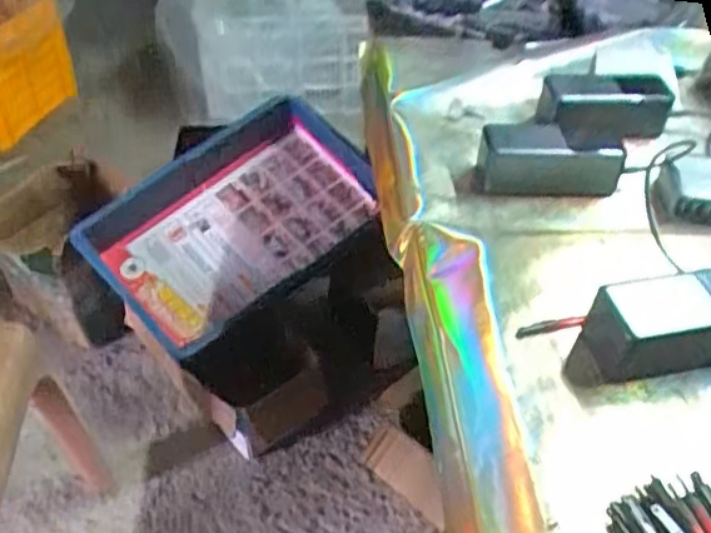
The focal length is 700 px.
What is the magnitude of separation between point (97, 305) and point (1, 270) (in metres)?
0.19

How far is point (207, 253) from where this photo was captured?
3.520ft

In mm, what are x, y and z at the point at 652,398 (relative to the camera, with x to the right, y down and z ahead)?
(205, 91, 483)

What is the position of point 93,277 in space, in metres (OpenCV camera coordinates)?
(-0.376, 0.015, 1.004)

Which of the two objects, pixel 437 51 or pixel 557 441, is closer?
pixel 557 441

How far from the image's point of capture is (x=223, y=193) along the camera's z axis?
108.6 centimetres

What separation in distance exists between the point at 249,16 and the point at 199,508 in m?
0.83

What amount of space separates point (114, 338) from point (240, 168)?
342mm

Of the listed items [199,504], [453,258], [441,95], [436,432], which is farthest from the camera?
[199,504]

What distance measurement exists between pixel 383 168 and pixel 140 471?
0.60m

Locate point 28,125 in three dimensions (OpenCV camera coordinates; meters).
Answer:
(-0.671, -0.289, 1.436)

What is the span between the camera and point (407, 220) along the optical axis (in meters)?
0.64

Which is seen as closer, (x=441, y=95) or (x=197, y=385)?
(x=441, y=95)

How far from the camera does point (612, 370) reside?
0.48m

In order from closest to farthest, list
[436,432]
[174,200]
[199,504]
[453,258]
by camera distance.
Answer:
[436,432] < [453,258] < [199,504] < [174,200]

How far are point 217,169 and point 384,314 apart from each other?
0.34m

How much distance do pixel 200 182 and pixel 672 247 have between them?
72.5 centimetres

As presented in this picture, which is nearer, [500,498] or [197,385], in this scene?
[500,498]

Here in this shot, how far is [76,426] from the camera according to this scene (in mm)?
1013

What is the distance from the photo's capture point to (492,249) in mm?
582

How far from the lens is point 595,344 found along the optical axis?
48.1cm

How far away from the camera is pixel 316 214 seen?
1124 millimetres

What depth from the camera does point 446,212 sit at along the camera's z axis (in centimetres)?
65.1
